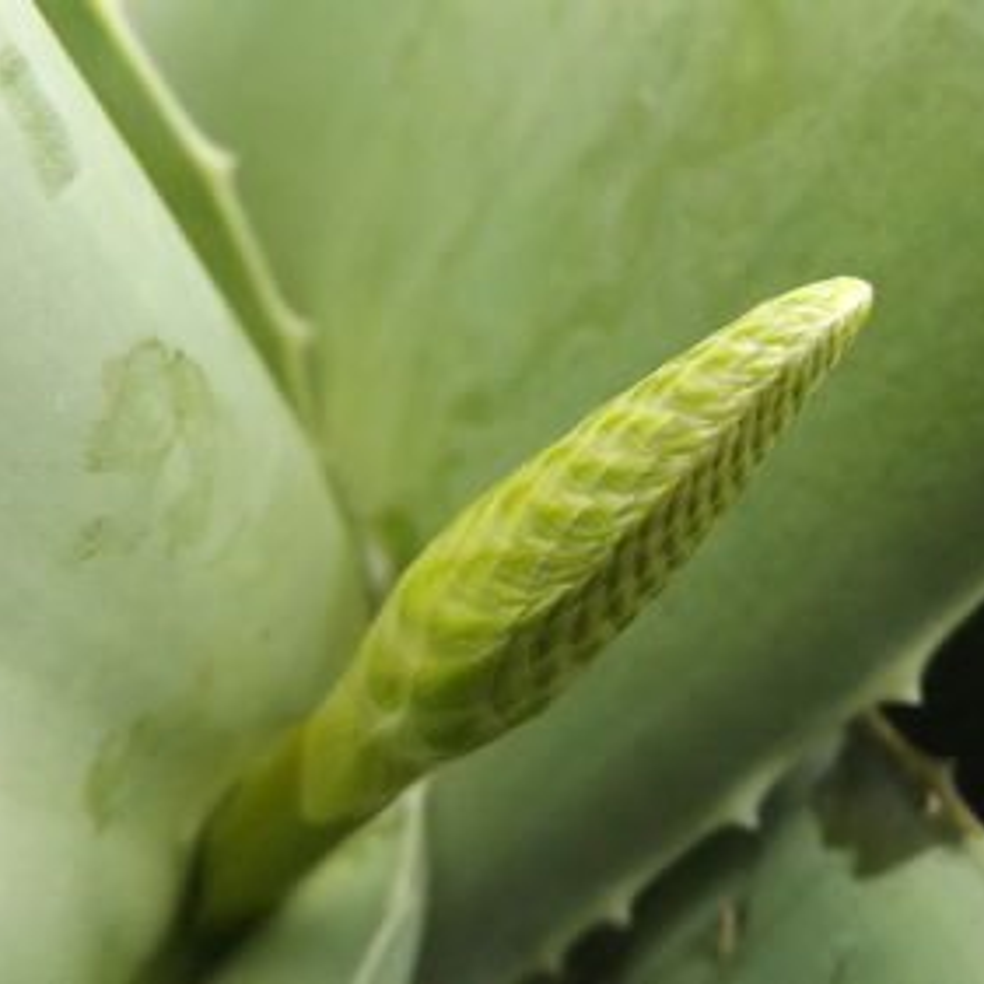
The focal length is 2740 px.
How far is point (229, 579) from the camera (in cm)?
29.1
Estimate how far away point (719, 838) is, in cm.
33.3
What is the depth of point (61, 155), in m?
0.267
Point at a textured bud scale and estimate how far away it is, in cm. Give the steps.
Location: (520, 597)
Endpoints: (190, 912), (856, 281)
Size in pixels = √((856 - 190)² + (912 - 281)²) = 917 px
True size ≈ 8.5 cm
Depth = focal length · true size / size in pixels = 2740 · 8.5 / 917 = 25.4 cm
